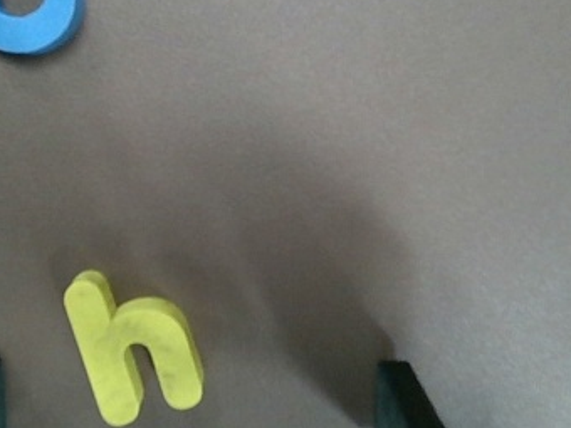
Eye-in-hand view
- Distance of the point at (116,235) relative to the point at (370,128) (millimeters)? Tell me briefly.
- I get 60 millimeters.
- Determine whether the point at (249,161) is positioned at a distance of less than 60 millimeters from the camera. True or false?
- False
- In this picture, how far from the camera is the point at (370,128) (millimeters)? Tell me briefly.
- Approximately 142 millimeters.
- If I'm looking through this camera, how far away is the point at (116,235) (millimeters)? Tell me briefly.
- Roughly 143 millimeters.
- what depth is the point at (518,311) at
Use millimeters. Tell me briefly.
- Maybe 154 millimeters.
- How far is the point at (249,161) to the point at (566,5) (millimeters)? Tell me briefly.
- roughly 76 millimeters
